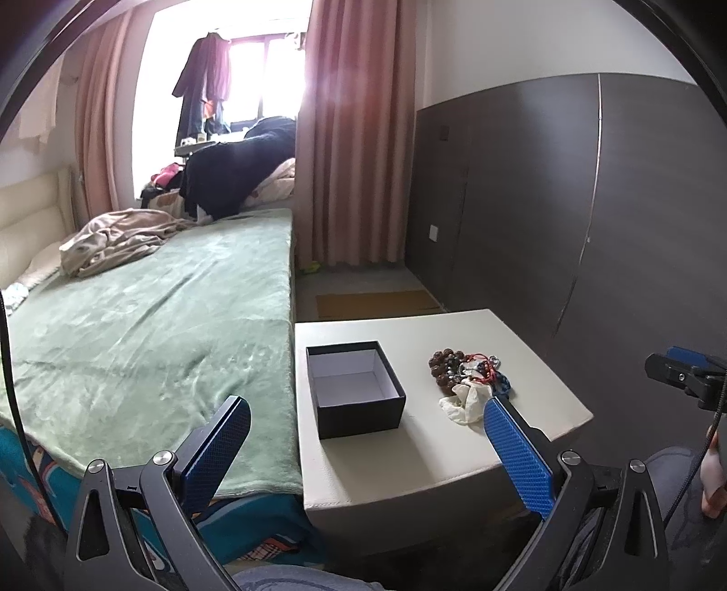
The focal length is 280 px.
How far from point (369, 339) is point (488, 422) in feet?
1.344

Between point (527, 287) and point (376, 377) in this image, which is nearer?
point (376, 377)

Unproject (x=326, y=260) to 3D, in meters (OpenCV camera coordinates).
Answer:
(-0.271, -0.383, 1.906)

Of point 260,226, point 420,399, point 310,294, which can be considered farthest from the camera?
point 310,294

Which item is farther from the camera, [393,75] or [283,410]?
[393,75]

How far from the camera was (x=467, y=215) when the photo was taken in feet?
4.055

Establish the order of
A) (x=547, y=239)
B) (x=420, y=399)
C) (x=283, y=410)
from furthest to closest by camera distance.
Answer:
(x=547, y=239) > (x=420, y=399) > (x=283, y=410)

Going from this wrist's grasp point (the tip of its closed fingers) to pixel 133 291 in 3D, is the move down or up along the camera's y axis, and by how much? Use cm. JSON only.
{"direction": "up", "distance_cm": 11.2}

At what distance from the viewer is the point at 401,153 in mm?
1616

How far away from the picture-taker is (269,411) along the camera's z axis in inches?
13.67

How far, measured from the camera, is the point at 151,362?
0.392 meters

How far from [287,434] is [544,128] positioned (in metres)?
1.129

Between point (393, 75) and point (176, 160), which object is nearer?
point (393, 75)

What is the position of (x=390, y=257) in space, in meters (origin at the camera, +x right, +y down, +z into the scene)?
(0.178, -0.420, 1.994)

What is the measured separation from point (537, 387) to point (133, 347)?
0.760 meters

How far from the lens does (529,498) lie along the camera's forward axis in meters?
0.063

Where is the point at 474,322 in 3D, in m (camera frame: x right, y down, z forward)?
(0.236, 0.013, 0.578)

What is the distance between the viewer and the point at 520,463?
7.3 centimetres

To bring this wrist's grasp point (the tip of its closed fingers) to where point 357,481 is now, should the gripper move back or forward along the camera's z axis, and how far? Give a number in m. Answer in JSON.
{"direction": "forward", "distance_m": 0.138}

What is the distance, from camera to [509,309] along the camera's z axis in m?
1.017

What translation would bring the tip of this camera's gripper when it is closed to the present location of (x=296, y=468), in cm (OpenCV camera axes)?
(-8.0, 14.0, 15.0)

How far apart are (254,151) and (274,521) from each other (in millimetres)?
1823

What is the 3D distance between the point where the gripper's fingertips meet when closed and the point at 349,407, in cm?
17.9

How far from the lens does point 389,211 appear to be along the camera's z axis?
1.832m

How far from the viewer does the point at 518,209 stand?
89.9 centimetres

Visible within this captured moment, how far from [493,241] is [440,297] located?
565mm

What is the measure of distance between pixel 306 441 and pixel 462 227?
50.54 inches
